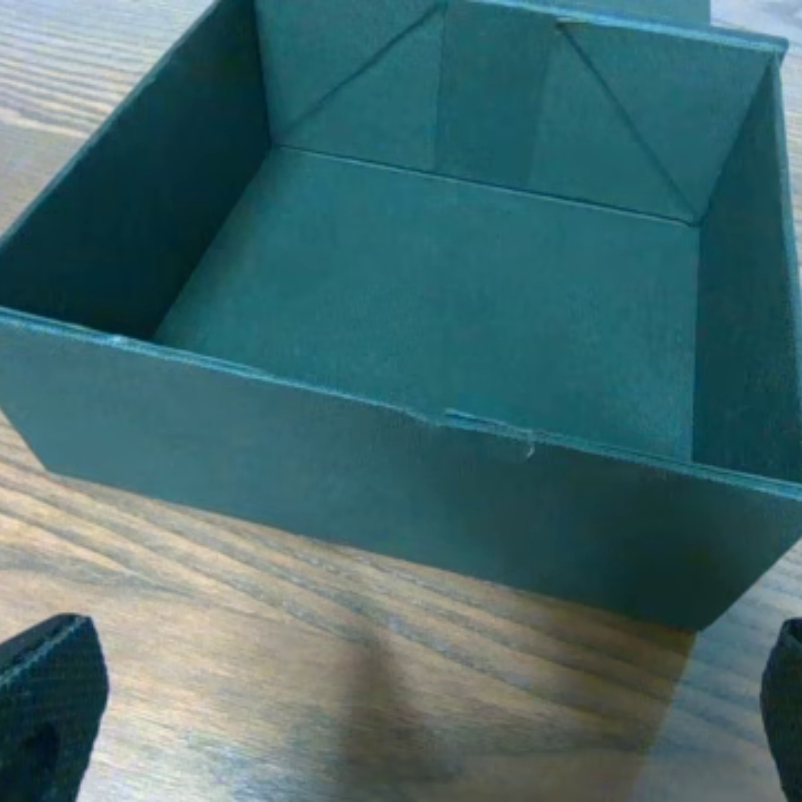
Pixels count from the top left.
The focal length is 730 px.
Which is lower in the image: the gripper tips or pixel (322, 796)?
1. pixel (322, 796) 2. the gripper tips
1.
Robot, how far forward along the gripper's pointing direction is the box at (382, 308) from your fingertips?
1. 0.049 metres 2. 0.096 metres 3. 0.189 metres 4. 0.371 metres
3.
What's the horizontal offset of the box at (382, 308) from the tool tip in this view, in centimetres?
left 1.8 centimetres
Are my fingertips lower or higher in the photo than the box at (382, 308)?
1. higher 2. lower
2.
